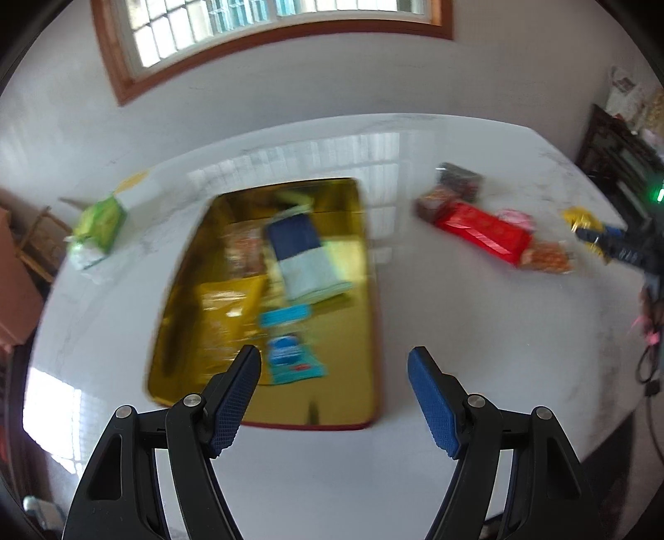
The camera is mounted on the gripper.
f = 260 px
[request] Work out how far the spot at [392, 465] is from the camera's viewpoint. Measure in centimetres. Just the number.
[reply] 15.1
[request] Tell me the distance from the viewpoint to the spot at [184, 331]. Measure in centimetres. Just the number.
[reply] 19.2
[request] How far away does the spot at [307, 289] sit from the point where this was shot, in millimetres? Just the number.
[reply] 224
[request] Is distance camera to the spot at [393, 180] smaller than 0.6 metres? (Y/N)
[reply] Y.
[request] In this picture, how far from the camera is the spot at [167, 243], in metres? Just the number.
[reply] 0.317
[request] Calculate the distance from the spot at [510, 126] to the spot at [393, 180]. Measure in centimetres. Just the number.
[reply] 54.3
